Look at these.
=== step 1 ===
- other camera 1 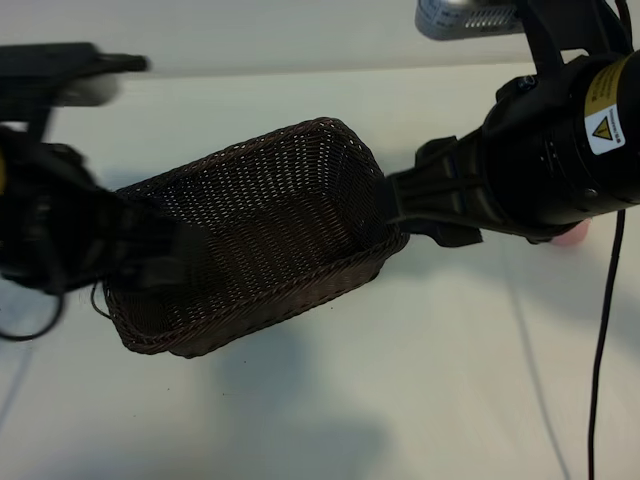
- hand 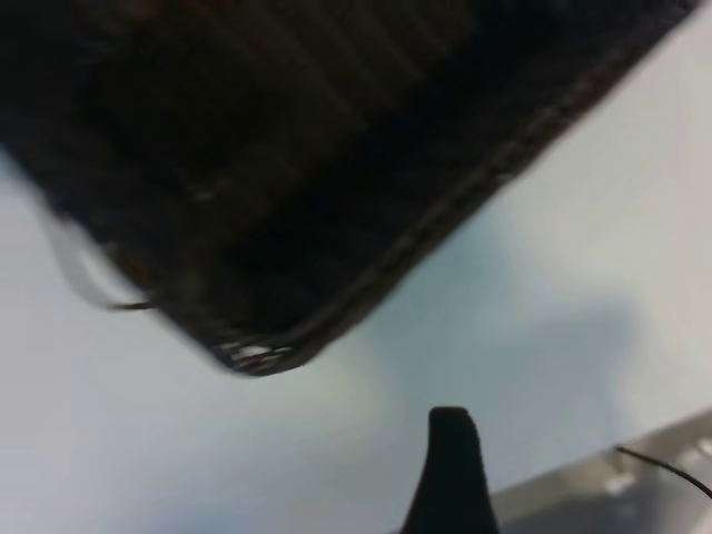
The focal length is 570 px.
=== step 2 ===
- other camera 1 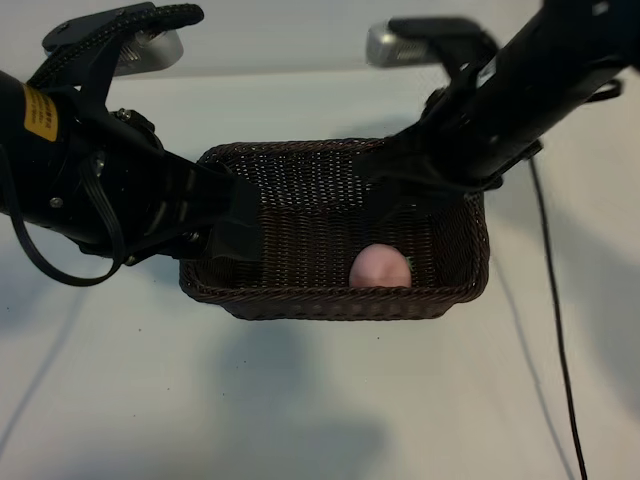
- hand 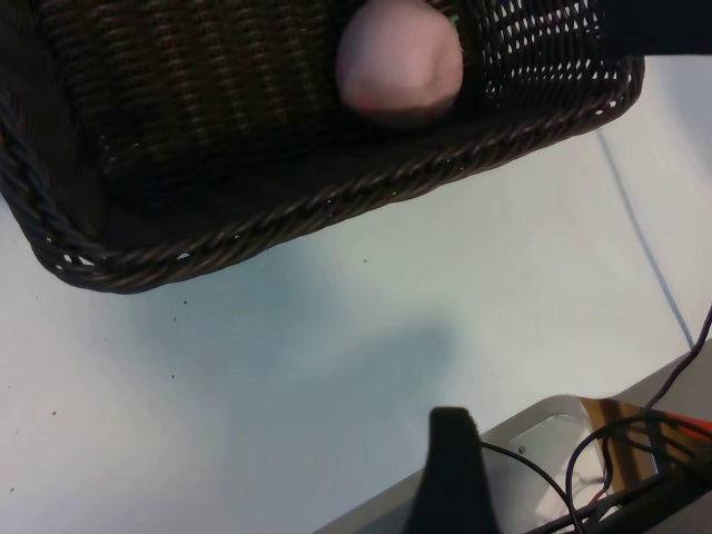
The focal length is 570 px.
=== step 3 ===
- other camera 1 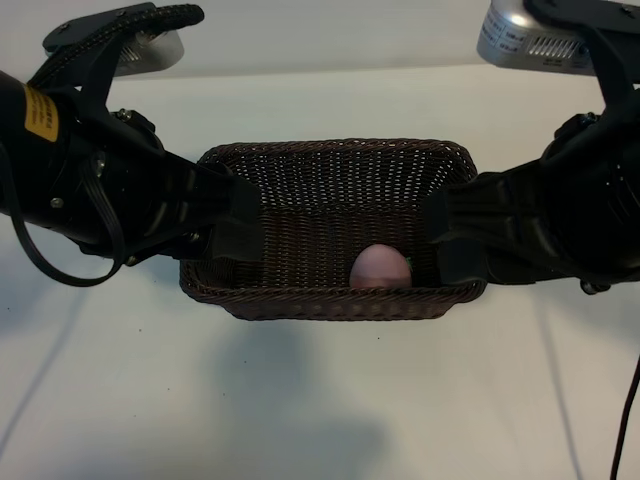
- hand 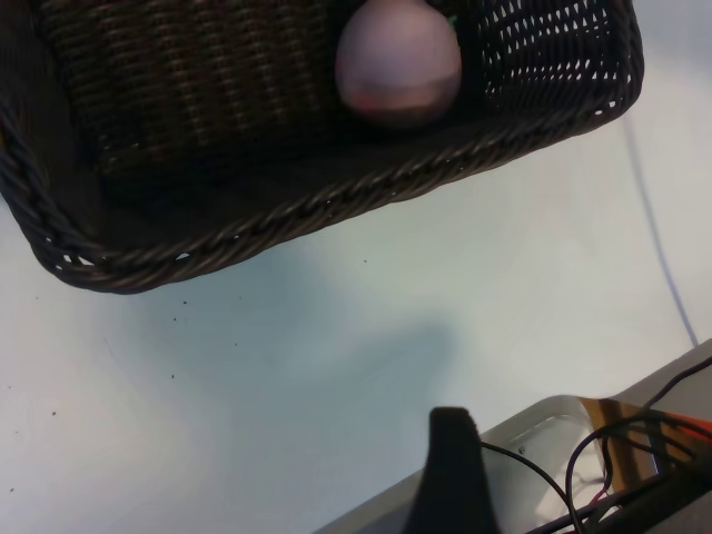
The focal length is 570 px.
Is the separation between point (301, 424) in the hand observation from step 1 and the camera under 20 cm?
no
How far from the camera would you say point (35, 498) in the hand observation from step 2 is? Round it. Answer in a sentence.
The estimated depth of point (35, 498) in the hand observation from step 2 from the camera is 28 cm.
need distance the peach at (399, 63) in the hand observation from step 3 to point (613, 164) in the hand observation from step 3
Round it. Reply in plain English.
Straight-line distance, the peach at (399, 63) in the hand observation from step 3 to point (613, 164) in the hand observation from step 3: 21 cm.
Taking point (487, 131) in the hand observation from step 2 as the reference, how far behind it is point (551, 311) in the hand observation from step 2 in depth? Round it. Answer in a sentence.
Along the optical axis, point (551, 311) in the hand observation from step 2 lies beyond point (487, 131) in the hand observation from step 2 by 12 cm.
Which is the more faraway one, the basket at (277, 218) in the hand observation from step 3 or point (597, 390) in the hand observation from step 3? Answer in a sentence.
Of the basket at (277, 218) in the hand observation from step 3 and point (597, 390) in the hand observation from step 3, the camera is farther from point (597, 390) in the hand observation from step 3.
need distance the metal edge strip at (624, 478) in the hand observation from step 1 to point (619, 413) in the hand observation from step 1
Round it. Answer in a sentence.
The distance separating the metal edge strip at (624, 478) in the hand observation from step 1 and point (619, 413) in the hand observation from step 1 is roughly 4 cm.
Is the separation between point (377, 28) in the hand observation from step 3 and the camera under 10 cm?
no
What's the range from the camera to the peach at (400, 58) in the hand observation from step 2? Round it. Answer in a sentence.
Looking through the camera, the peach at (400, 58) in the hand observation from step 2 is about 30 cm away.
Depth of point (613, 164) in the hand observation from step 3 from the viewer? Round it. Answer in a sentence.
From the look of it, point (613, 164) in the hand observation from step 3 is 43 cm from the camera.
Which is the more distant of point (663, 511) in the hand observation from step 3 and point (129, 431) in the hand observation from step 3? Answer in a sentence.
Looking at point (663, 511) in the hand observation from step 3 and point (129, 431) in the hand observation from step 3, the one further back is point (663, 511) in the hand observation from step 3.
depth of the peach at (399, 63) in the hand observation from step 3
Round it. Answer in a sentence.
The peach at (399, 63) in the hand observation from step 3 appears at a camera distance of 30 cm.
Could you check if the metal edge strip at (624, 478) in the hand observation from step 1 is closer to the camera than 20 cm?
no
